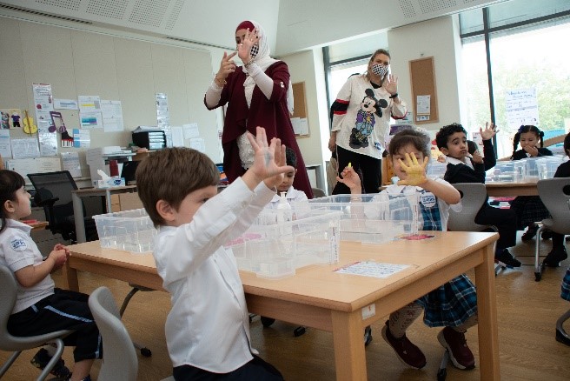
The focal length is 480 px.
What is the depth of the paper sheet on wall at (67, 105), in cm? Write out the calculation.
Edges: (53, 104), (77, 104)
Physical span ≈ 29.1 cm
Apparent span = 77 − 53 = 24 px
Depth = focal length × physical span / apparent span = 480 × 29.1 / 24 = 582.0 cm
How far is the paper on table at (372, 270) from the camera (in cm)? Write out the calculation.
Edges: (335, 271), (409, 265)
Physical span ≈ 19.8 cm
Apparent span = √((409 − 335)² + (271 − 265)²) = 74 px
Depth = focal length × physical span / apparent span = 480 × 19.8 / 74 = 128.4 cm
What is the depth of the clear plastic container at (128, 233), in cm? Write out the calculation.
Edges: (96, 229), (156, 229)
Physical span ≈ 24.9 cm
Apparent span = 156 − 96 = 60 px
Depth = focal length × physical span / apparent span = 480 × 24.9 / 60 = 199.2 cm
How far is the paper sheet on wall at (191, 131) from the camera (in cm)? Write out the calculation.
Edges: (182, 132), (198, 129)
Physical span ≈ 24.0 cm
Apparent span = √((198 − 182)² + (132 − 129)²) = 16 px
Depth = focal length × physical span / apparent span = 480 × 24.0 / 16 = 720.0 cm
